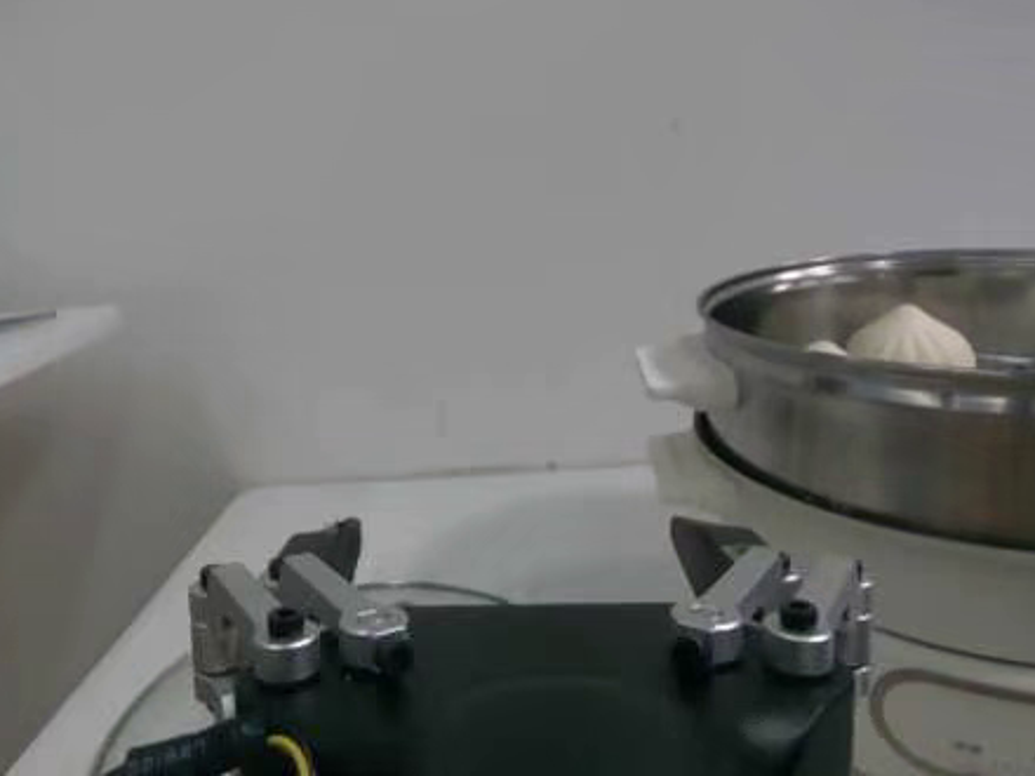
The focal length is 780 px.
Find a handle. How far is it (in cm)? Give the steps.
Location: (688, 377)
Endpoints: (645, 387), (728, 367)
Size in the image = √((728 − 645)² + (387 − 367)²) = 85 px
Real size ≈ 4.3 cm
Distance from the camera = focal length × real size / size in the image = 780 × 4.3 / 85 = 39.5 cm
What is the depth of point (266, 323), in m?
0.758
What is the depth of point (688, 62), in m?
0.673
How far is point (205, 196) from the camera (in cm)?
72.8
